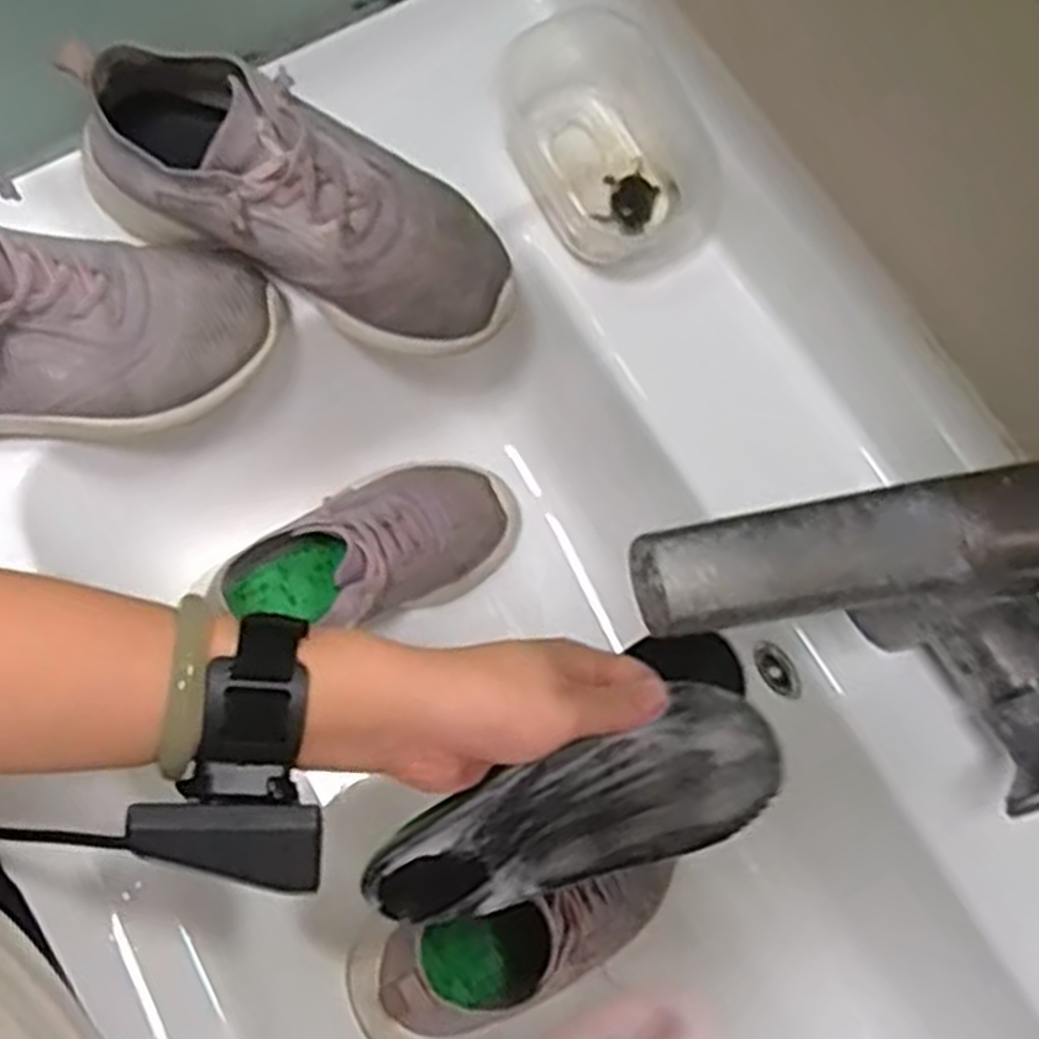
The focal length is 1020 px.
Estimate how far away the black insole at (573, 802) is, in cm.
42.1
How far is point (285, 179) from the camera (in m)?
0.458
